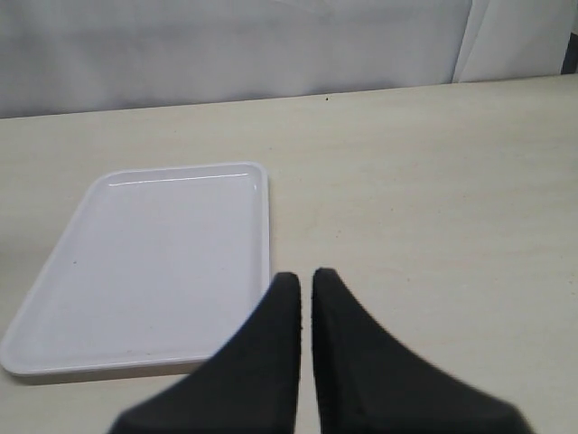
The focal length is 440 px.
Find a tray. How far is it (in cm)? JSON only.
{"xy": [154, 262], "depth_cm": 41.2}
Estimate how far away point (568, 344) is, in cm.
32.0
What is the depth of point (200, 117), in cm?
68.1
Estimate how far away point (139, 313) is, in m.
0.36
